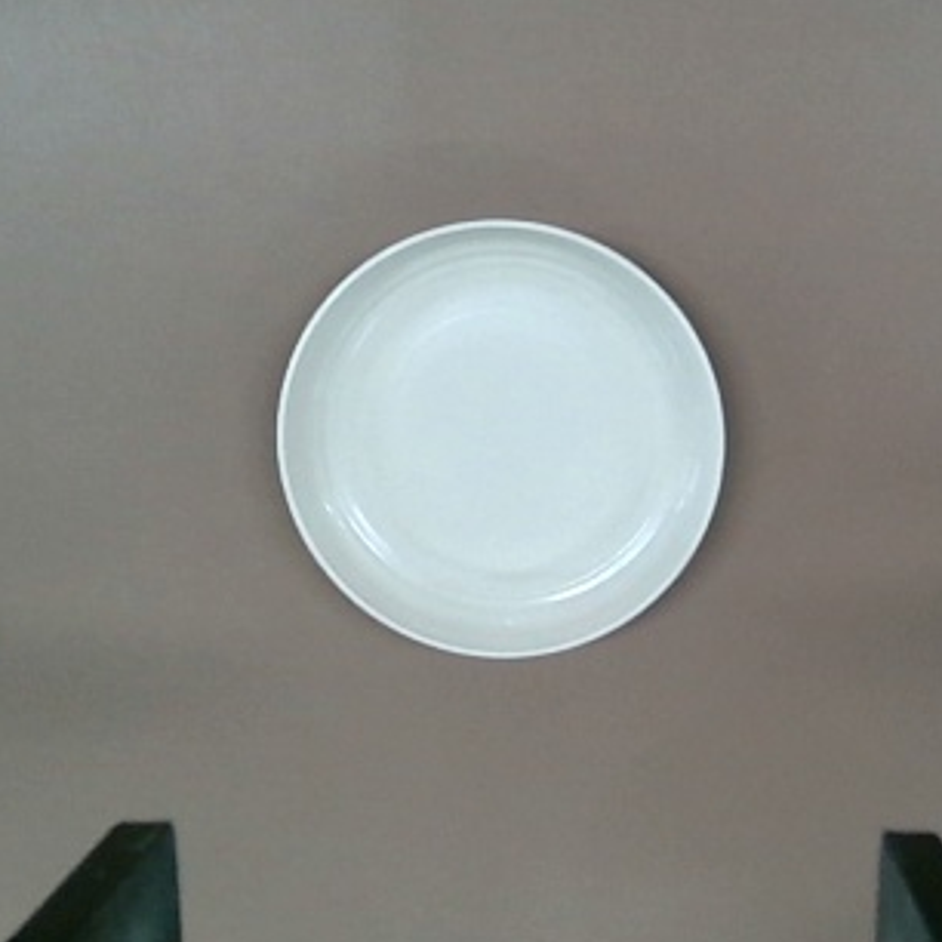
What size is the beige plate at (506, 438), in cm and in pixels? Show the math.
Physical size ≈ 19.9 cm
Opposite edges: (278, 438), (724, 438)
Apparent size = 724 - 278 = 446 px
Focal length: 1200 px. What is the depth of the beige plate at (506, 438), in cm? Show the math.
Distance from the camera = focal length · physical size / apparent size = 1200 · 19.9 / 446 = 53.5 cm
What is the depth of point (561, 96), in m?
0.524
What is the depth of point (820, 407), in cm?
54.9
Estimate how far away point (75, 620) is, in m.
0.574
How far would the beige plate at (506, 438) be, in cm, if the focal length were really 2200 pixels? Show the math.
Distance from the camera = focal length · physical size / apparent size = 2200 · 19.9 / 446 = 98.2 cm
